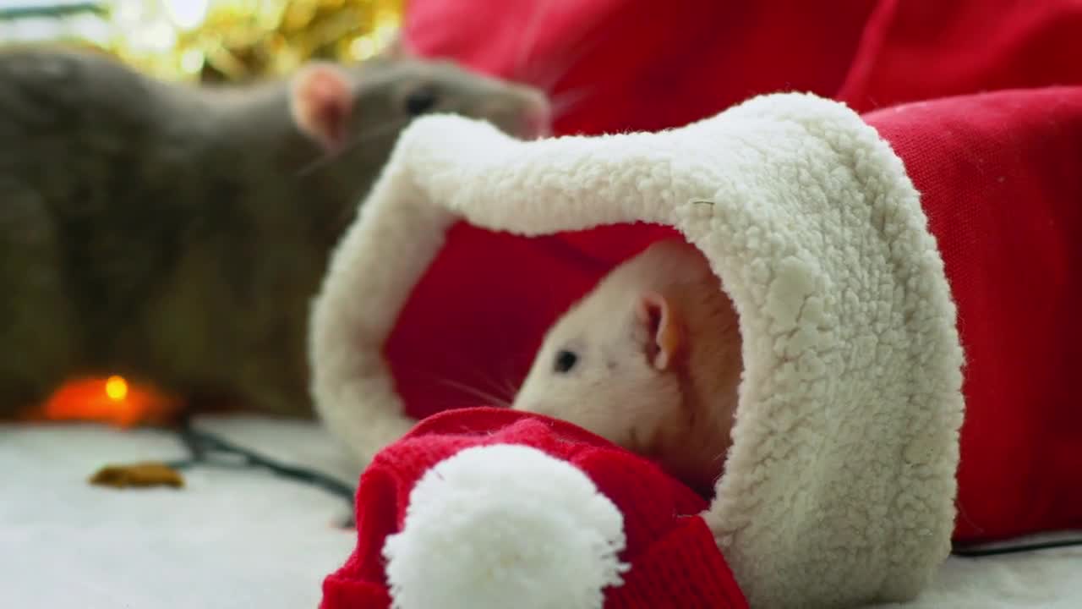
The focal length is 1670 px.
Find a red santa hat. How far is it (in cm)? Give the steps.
Pixel: (525, 523)
Edges: (359, 512), (713, 539)
Apparent span = √((713 - 359)² + (539 - 512)²) = 355 px
Physical span ≈ 7.5 cm
Distance from the camera = focal length × physical span / apparent span = 1670 × 7.5 / 355 = 35.3 cm
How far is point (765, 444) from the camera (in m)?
0.375
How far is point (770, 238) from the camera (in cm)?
37.5
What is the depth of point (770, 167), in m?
0.390
